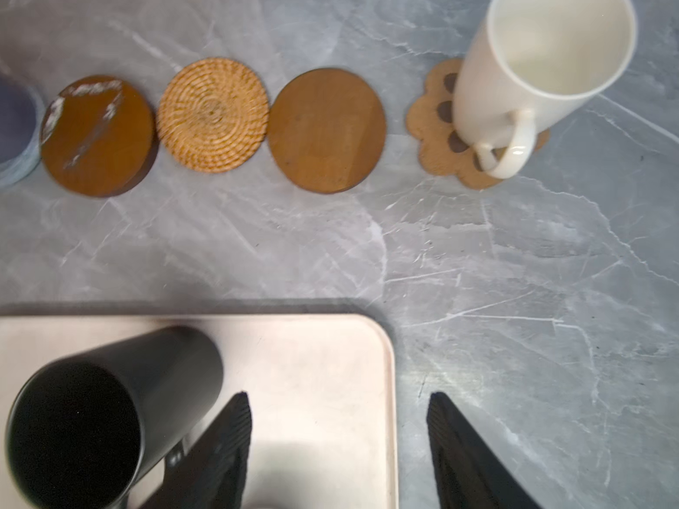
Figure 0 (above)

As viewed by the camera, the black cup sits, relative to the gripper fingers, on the left.
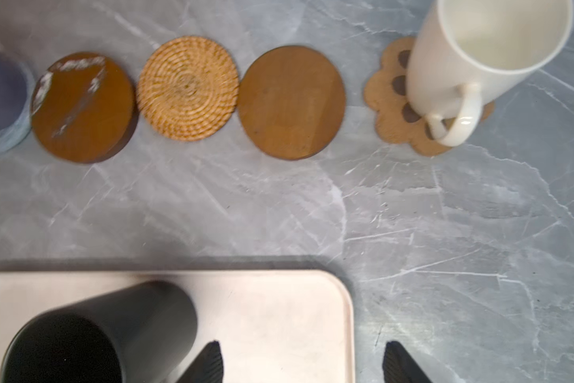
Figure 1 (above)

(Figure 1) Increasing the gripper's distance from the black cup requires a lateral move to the right.
